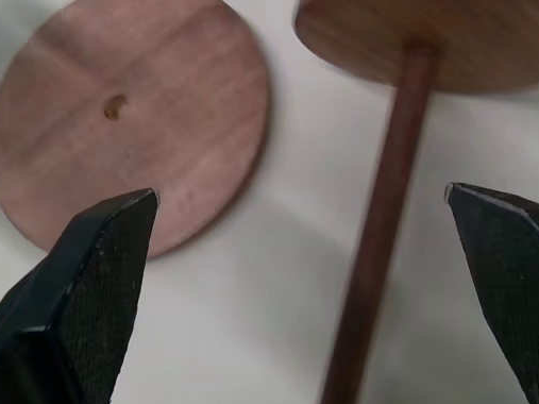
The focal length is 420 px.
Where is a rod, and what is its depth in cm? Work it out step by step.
Position in the image: (383, 214)
Opposite edges: (362, 228), (395, 236)
Size in the image = √((395 − 362)² + (236 − 228)²) = 34 px
Real size ≈ 1.0 cm
Depth = focal length × real size / size in the image = 420 × 1.0 / 34 = 12.4 cm
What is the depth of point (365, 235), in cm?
13.5
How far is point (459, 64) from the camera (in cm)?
14.6
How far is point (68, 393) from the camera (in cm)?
6.0
